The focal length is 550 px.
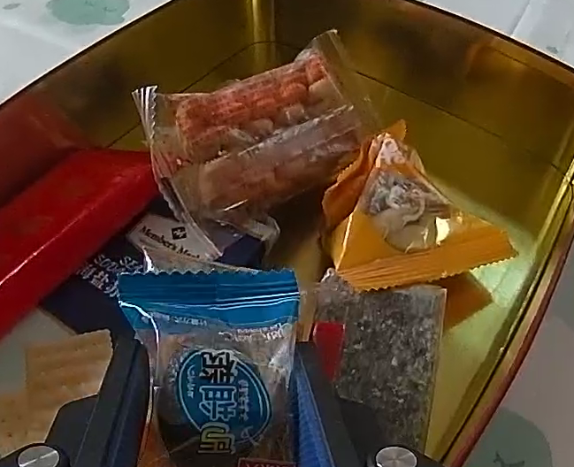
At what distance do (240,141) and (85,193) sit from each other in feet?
0.182

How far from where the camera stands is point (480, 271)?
192mm

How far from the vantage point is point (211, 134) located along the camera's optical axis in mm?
170

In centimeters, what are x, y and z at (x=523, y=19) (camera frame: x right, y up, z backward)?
(15.7, 13.5, -31.2)

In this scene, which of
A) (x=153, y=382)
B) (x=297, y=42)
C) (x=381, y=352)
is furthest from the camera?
(x=297, y=42)

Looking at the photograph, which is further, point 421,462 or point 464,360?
point 464,360

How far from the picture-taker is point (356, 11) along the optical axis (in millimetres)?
234

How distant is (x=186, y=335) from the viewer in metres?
0.118

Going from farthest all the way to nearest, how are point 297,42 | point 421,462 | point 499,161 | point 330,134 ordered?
point 297,42, point 499,161, point 330,134, point 421,462

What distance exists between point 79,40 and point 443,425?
27.8cm

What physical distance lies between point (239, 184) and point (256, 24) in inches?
5.06

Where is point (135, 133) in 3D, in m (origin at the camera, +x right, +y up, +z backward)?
(-0.067, 0.044, -0.233)

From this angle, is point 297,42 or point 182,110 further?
point 297,42

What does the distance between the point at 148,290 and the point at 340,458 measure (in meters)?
0.064

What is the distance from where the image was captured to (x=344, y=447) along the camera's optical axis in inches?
3.34

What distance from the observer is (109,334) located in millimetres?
153

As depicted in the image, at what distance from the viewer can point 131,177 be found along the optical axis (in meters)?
0.175

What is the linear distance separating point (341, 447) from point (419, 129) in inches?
7.12

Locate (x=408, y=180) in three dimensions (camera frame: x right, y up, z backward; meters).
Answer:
(0.039, 0.016, -0.171)

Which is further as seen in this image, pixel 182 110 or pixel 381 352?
pixel 182 110

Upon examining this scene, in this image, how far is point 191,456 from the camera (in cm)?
10.6

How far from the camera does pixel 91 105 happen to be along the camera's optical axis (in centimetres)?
20.6

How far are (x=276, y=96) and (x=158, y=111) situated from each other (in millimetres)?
44
